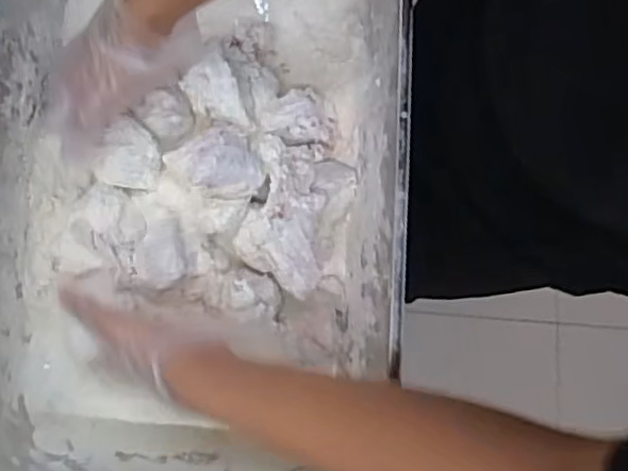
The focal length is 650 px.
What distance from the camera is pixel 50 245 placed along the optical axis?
568mm

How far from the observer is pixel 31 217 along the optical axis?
0.550 meters

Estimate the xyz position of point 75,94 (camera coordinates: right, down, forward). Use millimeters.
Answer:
(-193, -114, 495)

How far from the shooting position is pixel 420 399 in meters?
0.428

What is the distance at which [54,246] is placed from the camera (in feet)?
1.833

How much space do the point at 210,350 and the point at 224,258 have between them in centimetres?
13.0

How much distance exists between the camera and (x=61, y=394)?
587mm

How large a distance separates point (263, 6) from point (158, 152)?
0.186m

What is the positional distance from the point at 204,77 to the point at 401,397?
29.3 centimetres

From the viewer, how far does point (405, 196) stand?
1.553ft

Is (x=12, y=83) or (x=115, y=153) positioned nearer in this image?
(x=12, y=83)

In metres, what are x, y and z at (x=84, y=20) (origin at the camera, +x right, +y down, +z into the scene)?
(-0.231, -0.216, 0.606)

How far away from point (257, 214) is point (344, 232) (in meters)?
0.085

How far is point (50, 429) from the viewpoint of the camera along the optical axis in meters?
0.586

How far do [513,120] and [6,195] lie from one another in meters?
0.391

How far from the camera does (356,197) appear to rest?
573 mm

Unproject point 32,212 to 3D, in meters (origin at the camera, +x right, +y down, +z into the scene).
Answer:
(-0.248, -0.021, 0.549)

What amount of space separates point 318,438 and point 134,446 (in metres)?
0.250

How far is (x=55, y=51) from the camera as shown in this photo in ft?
1.766
